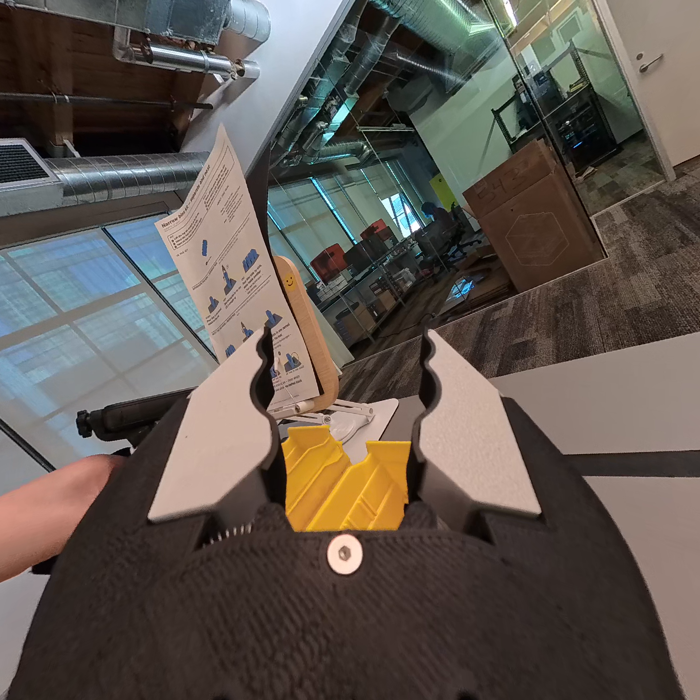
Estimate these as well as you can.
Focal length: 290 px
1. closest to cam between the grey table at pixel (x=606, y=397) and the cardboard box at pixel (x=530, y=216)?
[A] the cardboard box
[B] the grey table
[B]
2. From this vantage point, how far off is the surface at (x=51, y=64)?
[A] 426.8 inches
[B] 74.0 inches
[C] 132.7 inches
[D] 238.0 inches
[B]
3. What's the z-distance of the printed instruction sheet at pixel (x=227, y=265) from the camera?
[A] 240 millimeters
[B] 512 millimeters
[B]
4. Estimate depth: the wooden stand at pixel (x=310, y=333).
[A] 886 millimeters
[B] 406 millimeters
[B]
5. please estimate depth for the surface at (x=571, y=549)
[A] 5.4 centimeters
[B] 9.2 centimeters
[A]
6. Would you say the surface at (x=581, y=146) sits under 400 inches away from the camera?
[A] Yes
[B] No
[A]
